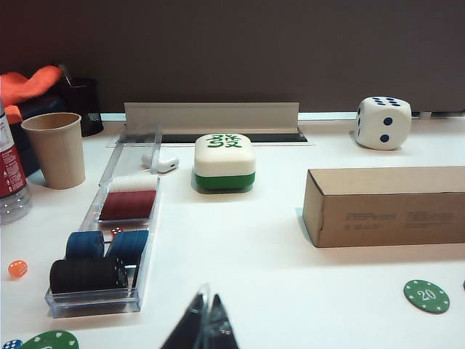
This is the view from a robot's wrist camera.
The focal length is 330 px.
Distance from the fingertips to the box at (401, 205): 31.2 cm.
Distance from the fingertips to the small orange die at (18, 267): 31.0 cm.
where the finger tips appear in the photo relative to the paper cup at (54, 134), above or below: Below.
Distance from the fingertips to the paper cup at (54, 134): 42.6 cm.
